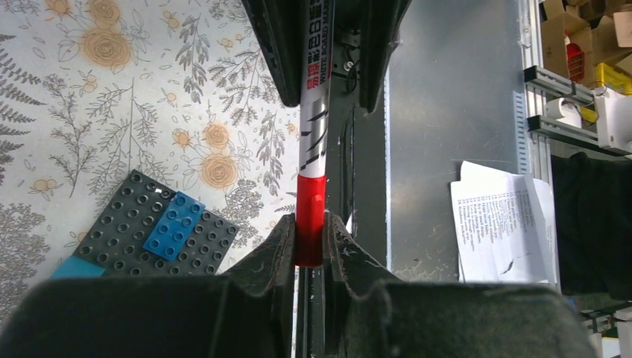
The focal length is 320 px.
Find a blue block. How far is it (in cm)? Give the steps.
Pixel: (174, 227)
Endpoints: (157, 254), (192, 198)
Size in the image = sqrt((192 - 157)**2 + (254 - 198)**2) = 66 px
Physical size ~ 6.3 cm
Distance = focal length * physical size / size in the image = 320 * 6.3 / 66 = 30.5 cm
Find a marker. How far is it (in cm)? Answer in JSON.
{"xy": [312, 118], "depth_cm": 11.3}
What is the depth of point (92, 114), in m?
0.323
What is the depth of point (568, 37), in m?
2.353
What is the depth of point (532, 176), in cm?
63.4
